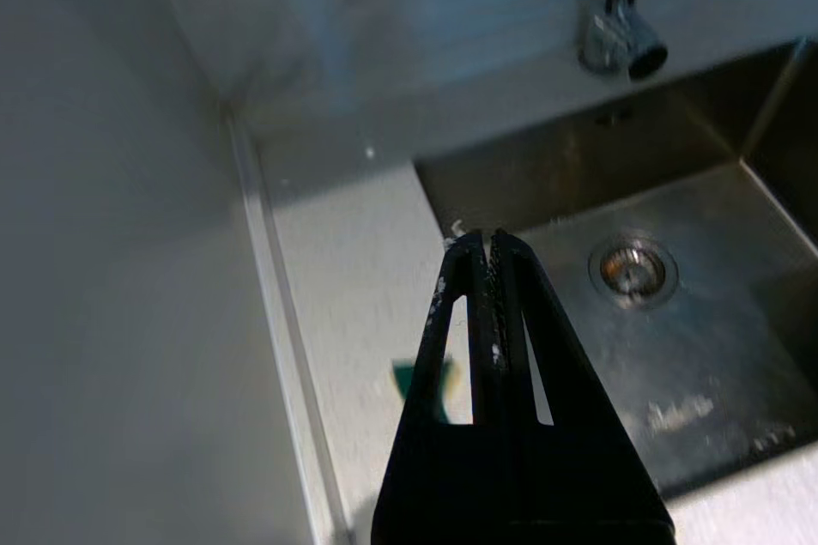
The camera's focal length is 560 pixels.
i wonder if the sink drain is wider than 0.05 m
Yes.
